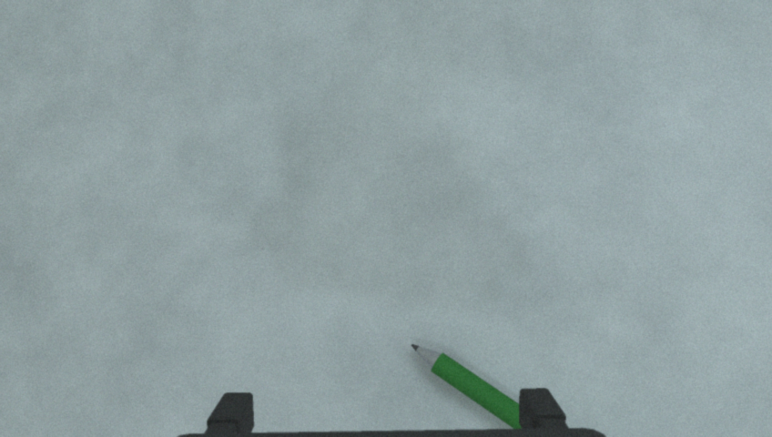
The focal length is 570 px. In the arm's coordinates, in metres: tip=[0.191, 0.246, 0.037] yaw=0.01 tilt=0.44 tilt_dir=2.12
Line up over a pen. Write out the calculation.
Pen: pixel (472, 386)
Spot straight below the gripper: (428, 394)
Error right in the picture ≈ 0.020 m
Error up in the picture ≈ 0.004 m
Picture right, in the arm's axes = (cos(yaw), sin(yaw)) = (cos(0.01), sin(0.01)) = (1.000, 0.010)
Picture up, in the arm's axes = (-sin(yaw), cos(yaw)) = (-0.010, 1.000)
Move = error right × picture right + error up × picture up = 0.020 × (1.000, 0.010) + 0.004 × (-0.010, 1.000) = (0.020, 0.004) m
Target = tip + move = (0.191, 0.246) + (0.020, 0.004) = (0.211, 0.250) m
Distance to move = √(0.020² + 0.004²) = 0.02040 m
Lined up before the move (within 0.02 m)? 0.02040 ≥ 0.02, so no
